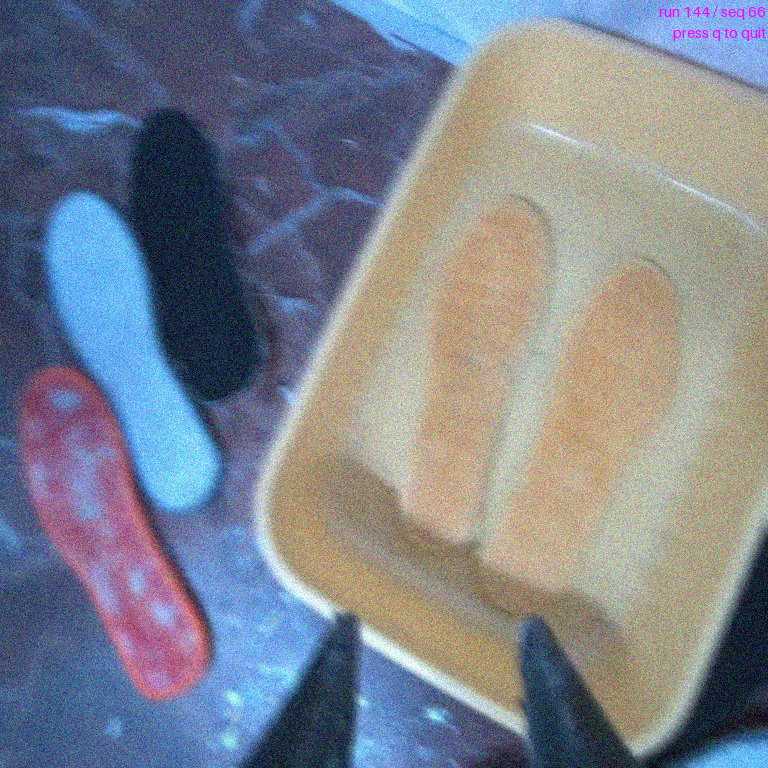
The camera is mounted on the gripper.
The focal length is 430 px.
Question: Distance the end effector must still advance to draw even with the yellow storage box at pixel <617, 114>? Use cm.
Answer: ~27.2 centimeters

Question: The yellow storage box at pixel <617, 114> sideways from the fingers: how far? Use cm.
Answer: 12.0 centimeters right

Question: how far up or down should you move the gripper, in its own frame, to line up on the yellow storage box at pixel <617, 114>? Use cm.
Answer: 11.1 centimeters up

